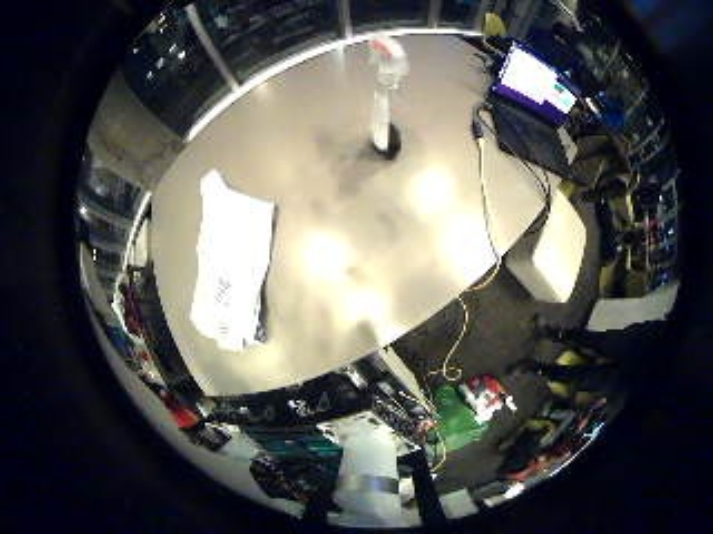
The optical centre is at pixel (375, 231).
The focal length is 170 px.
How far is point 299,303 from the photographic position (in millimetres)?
290

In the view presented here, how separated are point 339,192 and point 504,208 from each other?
379 mm

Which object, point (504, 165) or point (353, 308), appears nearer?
point (353, 308)

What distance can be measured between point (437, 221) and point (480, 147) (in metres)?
0.242

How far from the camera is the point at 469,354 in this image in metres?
0.849

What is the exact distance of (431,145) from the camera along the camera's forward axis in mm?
375

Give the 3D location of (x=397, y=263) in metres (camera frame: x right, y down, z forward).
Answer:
(0.033, 0.077, 0.310)

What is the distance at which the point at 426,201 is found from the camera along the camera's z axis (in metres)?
0.340

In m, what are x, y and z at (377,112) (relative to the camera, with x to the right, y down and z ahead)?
(-0.004, -0.189, 0.256)

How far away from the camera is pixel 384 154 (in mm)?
344

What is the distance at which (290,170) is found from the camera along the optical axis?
14.15 inches

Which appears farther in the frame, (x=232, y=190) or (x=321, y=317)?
(x=232, y=190)

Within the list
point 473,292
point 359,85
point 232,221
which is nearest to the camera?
point 232,221

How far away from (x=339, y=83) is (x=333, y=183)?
1.266ft

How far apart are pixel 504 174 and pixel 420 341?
99.8 cm

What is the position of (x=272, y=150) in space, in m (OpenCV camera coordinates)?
(-0.285, -0.193, 0.376)

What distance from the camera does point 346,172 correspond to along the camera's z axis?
1.168 feet

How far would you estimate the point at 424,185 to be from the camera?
34.9 cm

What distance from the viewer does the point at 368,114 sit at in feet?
1.310

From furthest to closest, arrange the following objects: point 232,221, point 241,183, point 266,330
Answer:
point 241,183, point 232,221, point 266,330

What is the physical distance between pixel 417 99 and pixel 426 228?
0.388m

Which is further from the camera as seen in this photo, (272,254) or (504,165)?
(504,165)

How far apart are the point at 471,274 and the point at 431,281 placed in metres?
0.086
